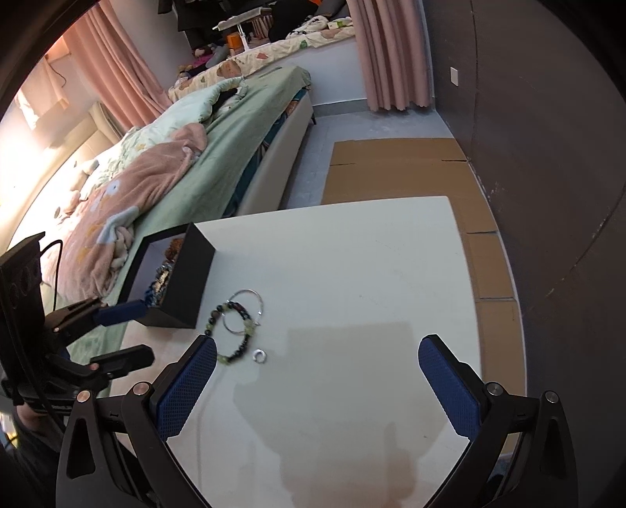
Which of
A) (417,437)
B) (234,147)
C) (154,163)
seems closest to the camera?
(417,437)

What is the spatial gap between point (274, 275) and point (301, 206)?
0.77m

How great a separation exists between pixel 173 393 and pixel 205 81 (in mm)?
1993

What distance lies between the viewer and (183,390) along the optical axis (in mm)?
71

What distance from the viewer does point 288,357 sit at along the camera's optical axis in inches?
8.02

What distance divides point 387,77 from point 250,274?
4.784 ft

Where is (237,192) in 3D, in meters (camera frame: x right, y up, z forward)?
(-0.217, 0.211, 0.618)

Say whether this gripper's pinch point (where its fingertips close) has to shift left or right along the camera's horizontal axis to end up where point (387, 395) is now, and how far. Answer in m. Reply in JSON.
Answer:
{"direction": "right", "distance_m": 0.054}

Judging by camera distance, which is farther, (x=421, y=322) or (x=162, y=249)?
(x=162, y=249)

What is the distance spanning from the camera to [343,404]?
0.553 ft

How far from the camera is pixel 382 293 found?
211mm

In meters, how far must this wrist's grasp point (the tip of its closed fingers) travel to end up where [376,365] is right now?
0.08

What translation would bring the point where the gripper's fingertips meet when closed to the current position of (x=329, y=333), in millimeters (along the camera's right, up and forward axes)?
(10, -20, 77)

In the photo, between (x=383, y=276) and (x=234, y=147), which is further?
(x=234, y=147)

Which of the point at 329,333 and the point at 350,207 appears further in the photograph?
the point at 350,207

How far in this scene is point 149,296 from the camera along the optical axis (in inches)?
10.70

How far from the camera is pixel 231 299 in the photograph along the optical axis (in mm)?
256

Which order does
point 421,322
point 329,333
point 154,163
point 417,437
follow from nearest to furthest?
point 417,437
point 421,322
point 329,333
point 154,163

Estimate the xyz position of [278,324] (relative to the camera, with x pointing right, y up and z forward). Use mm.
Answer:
(-36, -53, 225)

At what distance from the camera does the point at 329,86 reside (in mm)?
1273

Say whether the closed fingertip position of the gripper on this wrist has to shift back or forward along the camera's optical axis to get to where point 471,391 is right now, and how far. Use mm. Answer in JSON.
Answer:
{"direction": "back", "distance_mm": 69}

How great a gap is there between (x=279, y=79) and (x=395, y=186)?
77.7 centimetres

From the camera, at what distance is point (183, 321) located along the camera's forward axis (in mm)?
232

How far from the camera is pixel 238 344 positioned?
0.733 ft

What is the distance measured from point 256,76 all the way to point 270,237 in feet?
4.74

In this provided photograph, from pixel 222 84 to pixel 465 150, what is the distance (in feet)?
3.68

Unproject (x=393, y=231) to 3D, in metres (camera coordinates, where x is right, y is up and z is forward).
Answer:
(0.081, 0.039, 0.242)
